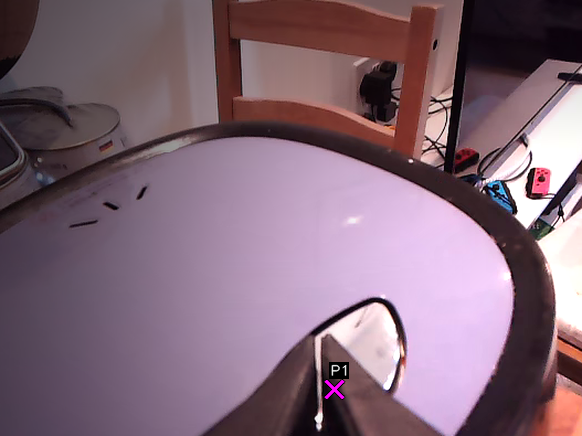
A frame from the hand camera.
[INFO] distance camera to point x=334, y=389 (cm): 10.2
